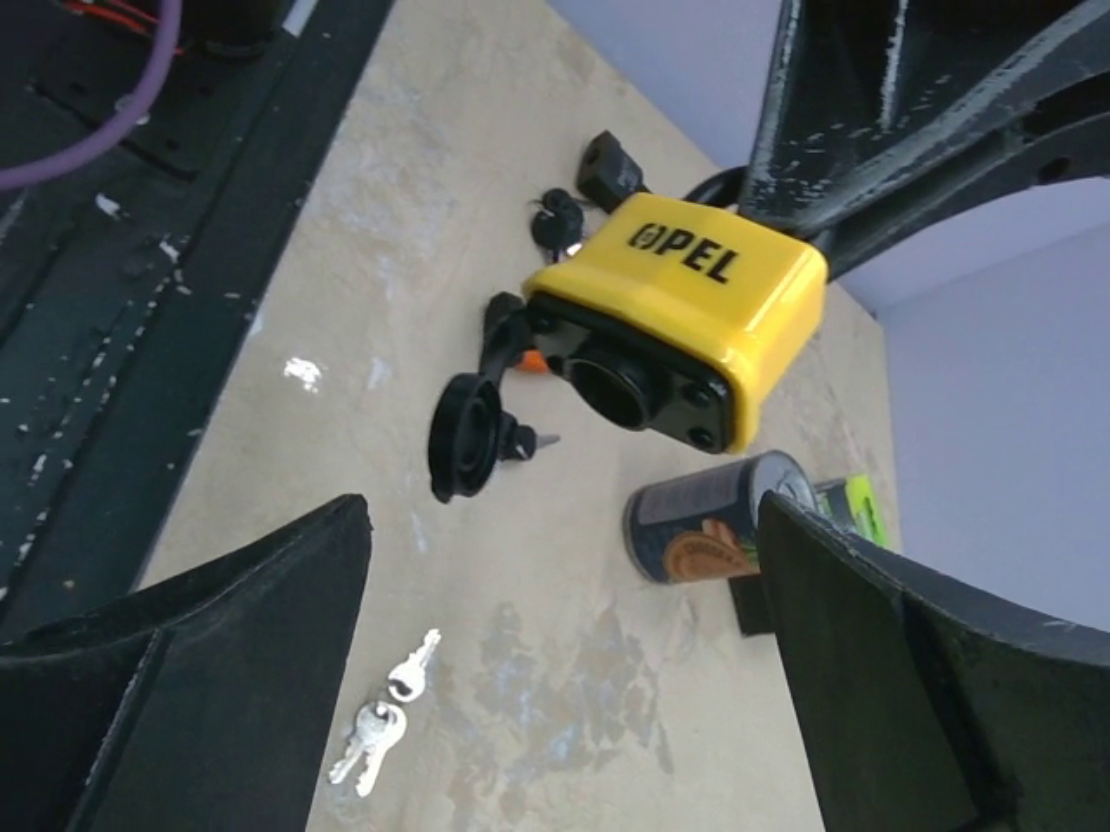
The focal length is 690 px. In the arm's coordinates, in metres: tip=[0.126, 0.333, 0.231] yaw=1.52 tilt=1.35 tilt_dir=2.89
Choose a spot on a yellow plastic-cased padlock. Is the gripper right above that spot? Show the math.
Yellow plastic-cased padlock: at (699, 278)
Going straight down, the gripper lands at: (562, 508)
Offset right in the picture: about -0.013 m (measured parallel to the ground, though from here the point appears right of the landing spot)
Offset up in the picture: about 0.027 m
Picture right, in the arm's axes = (cos(yaw), sin(yaw)) = (cos(1.52), sin(1.52)) = (0.051, 0.999)
Picture up, in the arm's axes = (-sin(yaw), cos(yaw)) = (-0.999, 0.051)
Move = offset right * picture right + offset up * picture up = -0.013 * (0.051, 0.999) + 0.027 * (-0.999, 0.051) = (-0.028, -0.012) m
Target = tip + move = (0.126, 0.333) + (-0.028, -0.012) = (0.098, 0.321) m
Length of the move = sqrt((-0.028)^2 + (-0.012)^2) = 0.030 m
Lined up (within 0.02 m)? 0.030 >= 0.02, so no
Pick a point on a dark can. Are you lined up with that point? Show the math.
Dark can: at (687, 524)
Going straight down, the gripper lands at: (562, 508)
Offset right in the picture: about 0.241 m
Offset up in the picture: about 0.070 m (measured parallel to the ground, though from here the point appears below the landing spot)
Picture right, in the arm's axes = (cos(yaw), sin(yaw)) = (cos(1.52), sin(1.52)) = (0.051, 0.999)
Picture up, in the arm's axes = (-sin(yaw), cos(yaw)) = (-0.999, 0.051)
Move = offset right * picture right + offset up * picture up = 0.241 * (0.051, 0.999) + 0.070 * (-0.999, 0.051) = (-0.058, 0.244) m
Target = tip + move = (0.126, 0.333) + (-0.058, 0.244) = (0.068, 0.577) m
Length of the move = sqrt((-0.058)^2 + 0.244^2) = 0.251 m
Lined up (within 0.02 m)? 0.251 >= 0.02, so no
